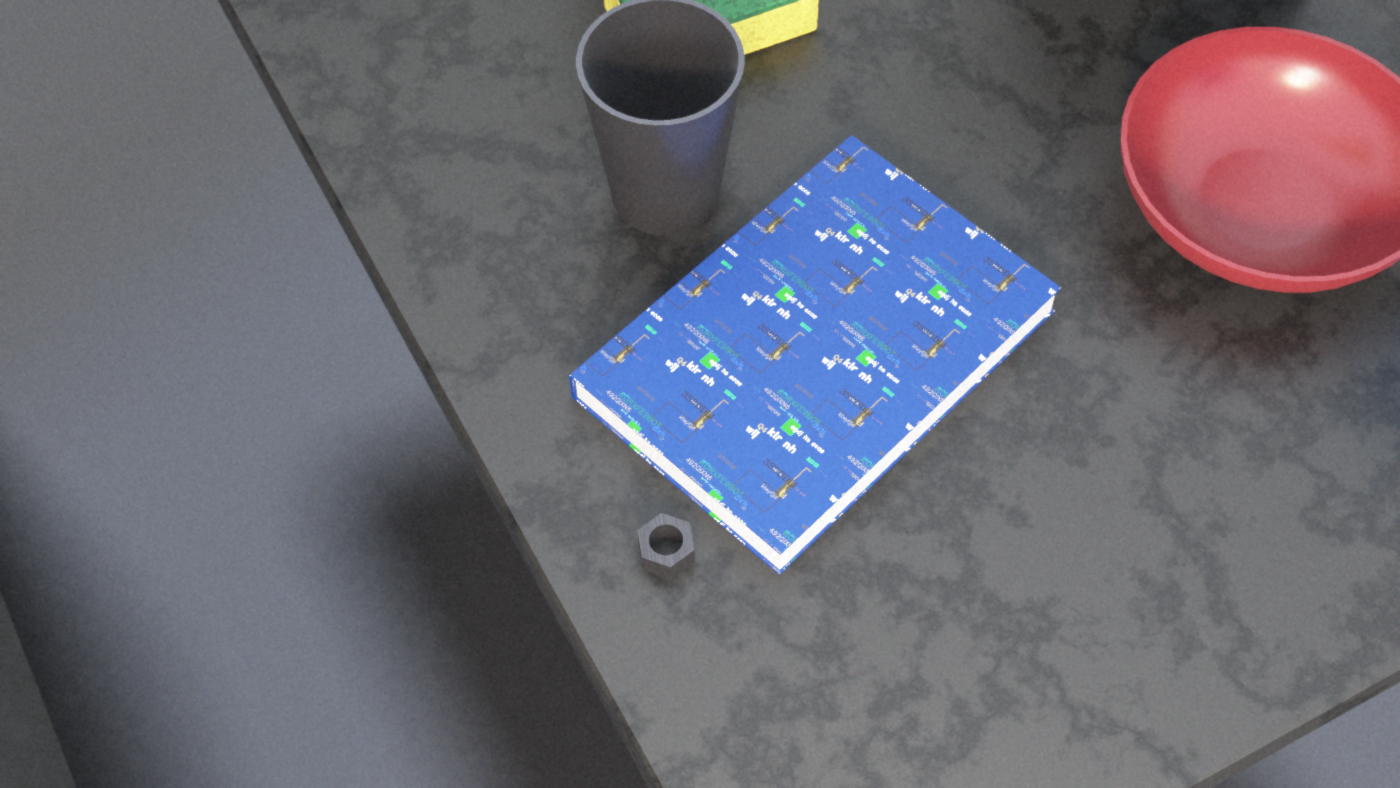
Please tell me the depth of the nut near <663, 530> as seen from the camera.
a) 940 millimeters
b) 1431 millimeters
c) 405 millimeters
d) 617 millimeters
a
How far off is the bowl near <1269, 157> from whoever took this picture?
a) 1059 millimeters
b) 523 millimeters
a
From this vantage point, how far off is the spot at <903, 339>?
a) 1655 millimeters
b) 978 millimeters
b
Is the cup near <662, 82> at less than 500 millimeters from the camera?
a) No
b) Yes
a
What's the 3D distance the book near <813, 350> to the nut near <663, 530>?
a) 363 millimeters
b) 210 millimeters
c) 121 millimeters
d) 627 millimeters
c
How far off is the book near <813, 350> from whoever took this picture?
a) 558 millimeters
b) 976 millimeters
b
